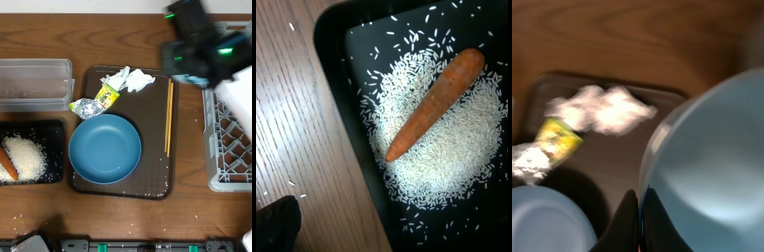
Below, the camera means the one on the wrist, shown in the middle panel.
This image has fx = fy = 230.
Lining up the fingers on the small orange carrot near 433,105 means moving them 0.027 metres to the right and 0.001 metres up.
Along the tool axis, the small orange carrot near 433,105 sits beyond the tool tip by 0.117 metres.
